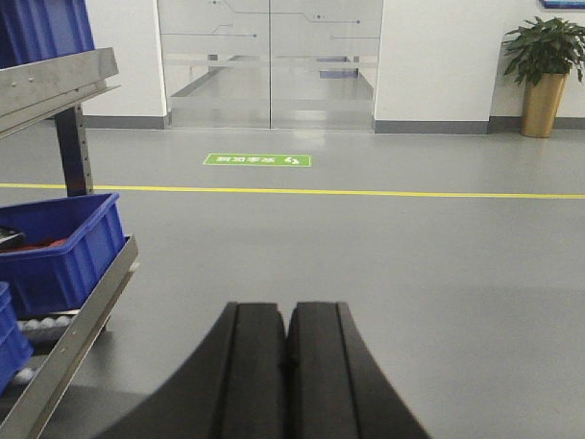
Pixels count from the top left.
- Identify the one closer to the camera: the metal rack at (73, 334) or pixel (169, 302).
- The metal rack at (73, 334).
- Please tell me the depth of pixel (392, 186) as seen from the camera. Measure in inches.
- 115.5 in.
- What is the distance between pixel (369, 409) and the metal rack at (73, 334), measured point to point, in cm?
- 108.2 cm.
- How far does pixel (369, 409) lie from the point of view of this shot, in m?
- 0.088 m.
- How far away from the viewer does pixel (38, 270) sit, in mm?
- 1053 mm.
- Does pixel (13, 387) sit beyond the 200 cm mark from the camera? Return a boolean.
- False
